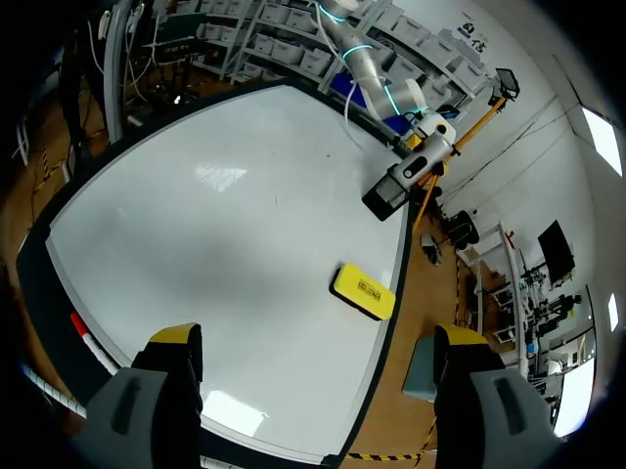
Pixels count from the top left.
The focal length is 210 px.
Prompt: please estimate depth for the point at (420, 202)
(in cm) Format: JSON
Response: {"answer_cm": 187.8}

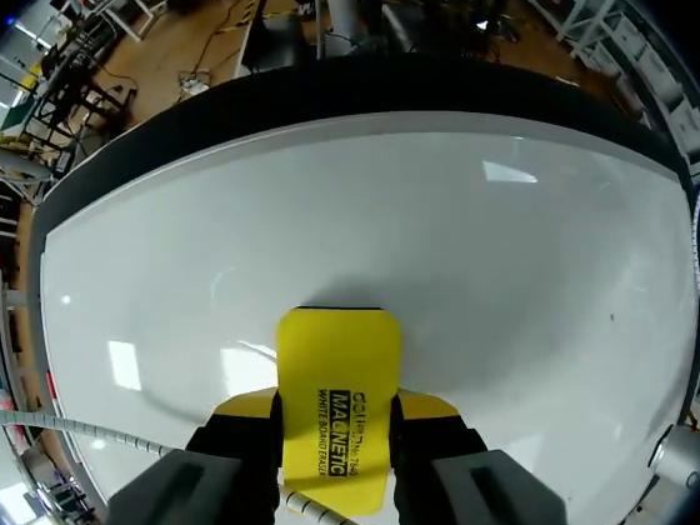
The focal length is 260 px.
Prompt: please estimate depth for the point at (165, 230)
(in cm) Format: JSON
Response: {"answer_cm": 13.8}

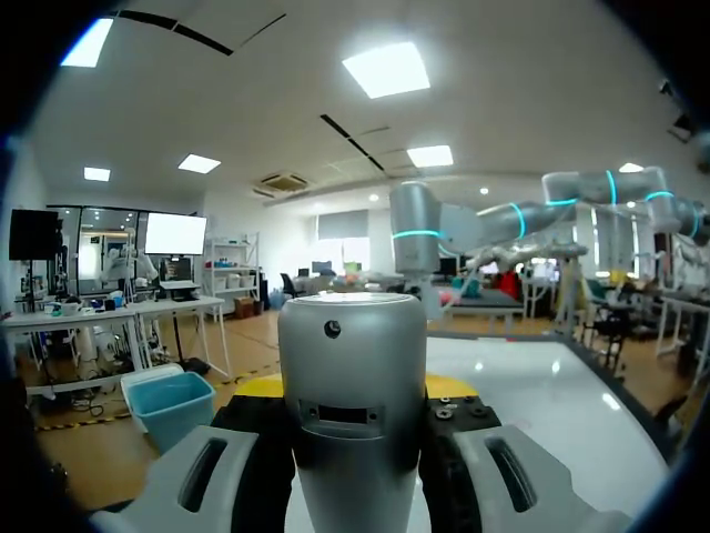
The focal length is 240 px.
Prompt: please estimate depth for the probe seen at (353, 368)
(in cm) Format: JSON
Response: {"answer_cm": 6.4}

